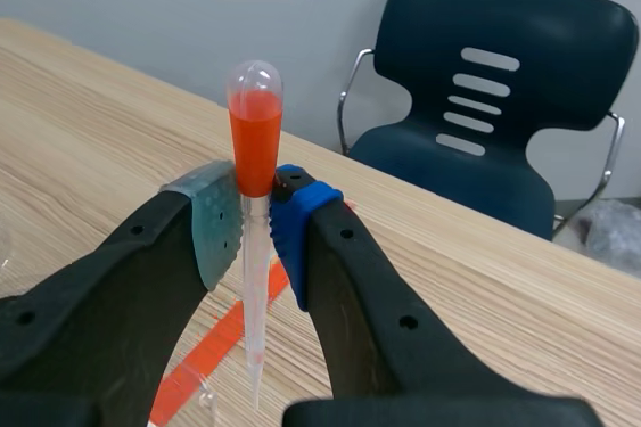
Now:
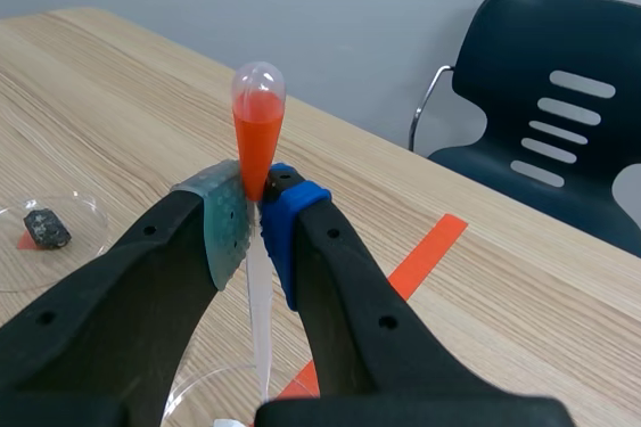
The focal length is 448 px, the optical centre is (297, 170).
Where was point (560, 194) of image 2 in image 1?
[481, 162]
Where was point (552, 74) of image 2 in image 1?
[463, 51]
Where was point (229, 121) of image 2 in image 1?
[138, 127]
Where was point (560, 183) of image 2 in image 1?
[481, 152]
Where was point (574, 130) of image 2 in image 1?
[488, 102]
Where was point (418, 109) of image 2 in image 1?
[343, 93]
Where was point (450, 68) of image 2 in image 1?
[370, 52]
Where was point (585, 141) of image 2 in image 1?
[499, 112]
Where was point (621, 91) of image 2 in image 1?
[524, 64]
